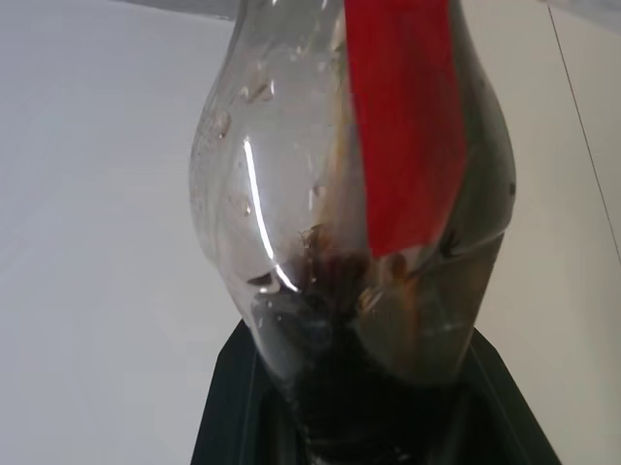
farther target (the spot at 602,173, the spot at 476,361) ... the spot at 602,173
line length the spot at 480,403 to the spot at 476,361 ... 0.007 meters
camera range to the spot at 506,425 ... 0.060 meters
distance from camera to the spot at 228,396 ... 0.061 meters
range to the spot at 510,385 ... 0.066 meters
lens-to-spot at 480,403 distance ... 0.065 meters
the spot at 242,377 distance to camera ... 0.063 meters
